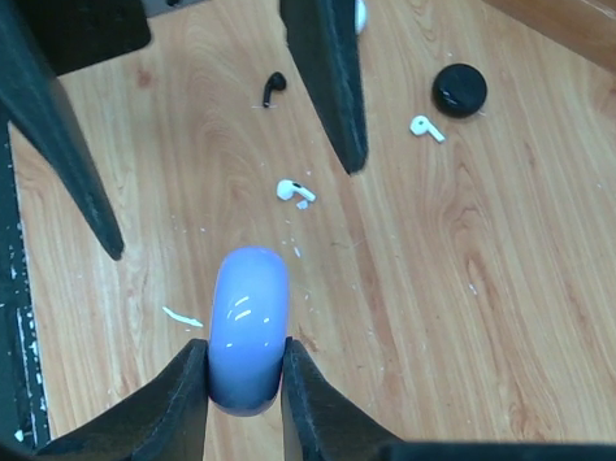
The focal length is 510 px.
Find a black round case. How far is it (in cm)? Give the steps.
Location: (460, 88)
Edge pixels: (432, 90), (486, 90)
Size in pixels = 486 - 432 = 54 px
Actual size ≈ 4.8 cm
Depth = focal length · actual size / size in pixels = 510 · 4.8 / 54 = 45.3 cm
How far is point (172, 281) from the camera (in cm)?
40.0
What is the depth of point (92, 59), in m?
0.18
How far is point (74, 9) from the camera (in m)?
0.17
